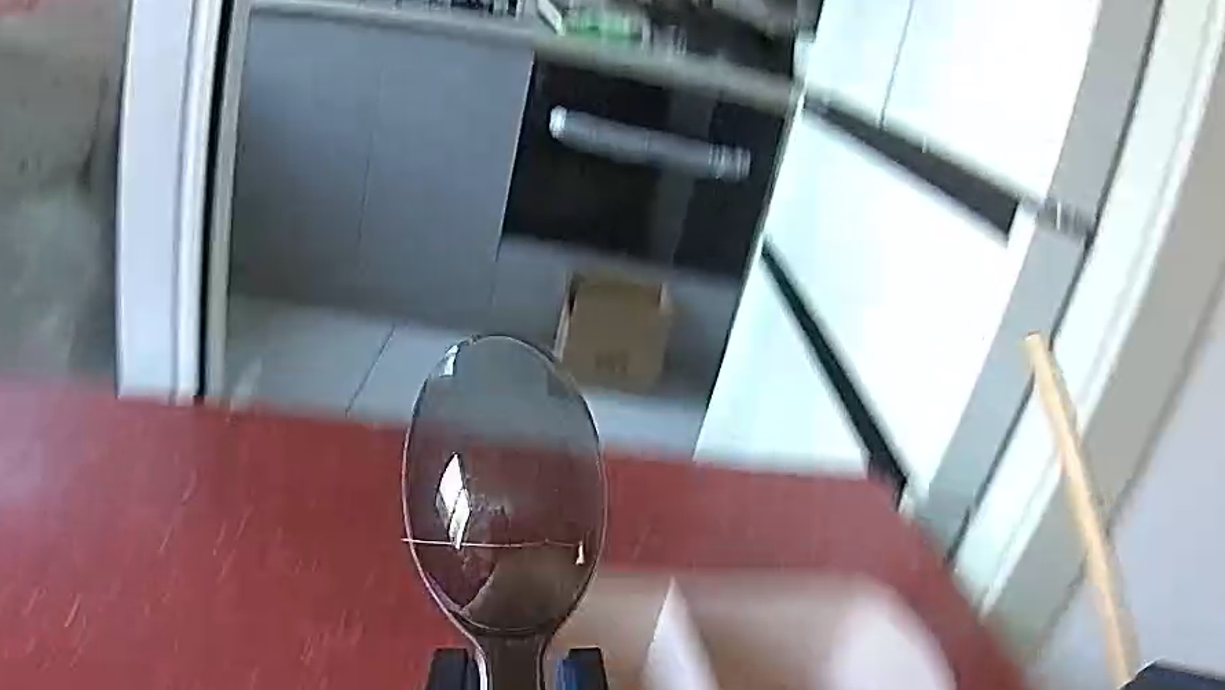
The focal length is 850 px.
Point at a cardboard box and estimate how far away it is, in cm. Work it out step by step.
Location: (615, 328)
Opposite edges: (560, 321), (670, 342)
Span in pixels = √((670 - 560)² + (342 - 321)²) = 112 px
Actual span ≈ 25.4 cm
Distance = focal length · actual span / span in pixels = 850 · 25.4 / 112 = 192.8 cm
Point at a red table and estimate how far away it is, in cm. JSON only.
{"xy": [30, 686], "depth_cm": 33.9}
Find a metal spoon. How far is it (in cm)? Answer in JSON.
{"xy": [508, 479], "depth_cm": 12.5}
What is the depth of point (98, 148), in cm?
56.4
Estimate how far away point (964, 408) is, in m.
0.657
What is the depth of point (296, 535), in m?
0.478
